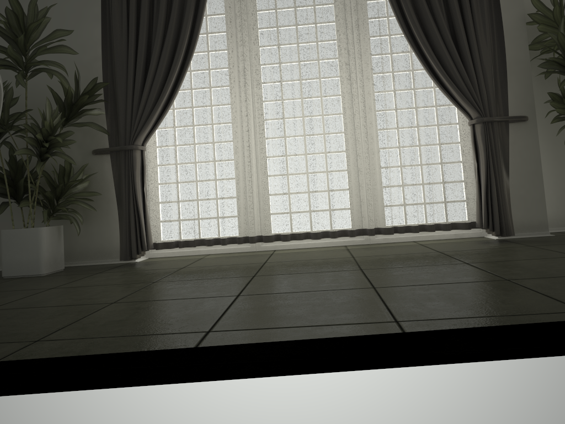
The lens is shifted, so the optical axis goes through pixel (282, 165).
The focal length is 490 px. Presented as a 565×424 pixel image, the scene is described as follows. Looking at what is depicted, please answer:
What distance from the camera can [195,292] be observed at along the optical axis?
7.85 feet

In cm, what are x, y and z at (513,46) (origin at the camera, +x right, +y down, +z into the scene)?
(192, -99, 403)

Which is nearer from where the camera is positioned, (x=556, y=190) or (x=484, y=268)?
(x=484, y=268)

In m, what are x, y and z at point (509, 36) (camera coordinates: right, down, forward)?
(1.88, -1.07, 4.04)

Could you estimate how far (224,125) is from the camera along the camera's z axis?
13.5ft

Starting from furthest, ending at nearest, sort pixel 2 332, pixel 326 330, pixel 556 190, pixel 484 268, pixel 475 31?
pixel 556 190
pixel 475 31
pixel 484 268
pixel 2 332
pixel 326 330

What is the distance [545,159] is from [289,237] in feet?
7.68

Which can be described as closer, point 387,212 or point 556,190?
point 387,212

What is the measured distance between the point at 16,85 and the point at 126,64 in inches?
33.3

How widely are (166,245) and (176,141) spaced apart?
876 millimetres

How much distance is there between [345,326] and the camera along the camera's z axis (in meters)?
1.55

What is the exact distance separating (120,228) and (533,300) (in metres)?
3.16

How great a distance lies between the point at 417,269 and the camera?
2622 millimetres

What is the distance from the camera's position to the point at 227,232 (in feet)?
13.3

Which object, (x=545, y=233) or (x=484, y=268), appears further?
(x=545, y=233)

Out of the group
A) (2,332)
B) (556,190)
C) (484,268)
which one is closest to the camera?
(2,332)

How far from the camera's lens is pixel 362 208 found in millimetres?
4012

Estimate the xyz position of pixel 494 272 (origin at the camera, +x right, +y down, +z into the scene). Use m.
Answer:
(1.03, 0.52, 2.37)

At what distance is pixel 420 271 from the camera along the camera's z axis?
256 centimetres

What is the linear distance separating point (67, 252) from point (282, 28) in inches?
104

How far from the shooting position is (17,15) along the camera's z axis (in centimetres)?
344

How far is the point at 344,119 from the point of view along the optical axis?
3981 millimetres

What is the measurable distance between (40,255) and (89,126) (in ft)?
3.48
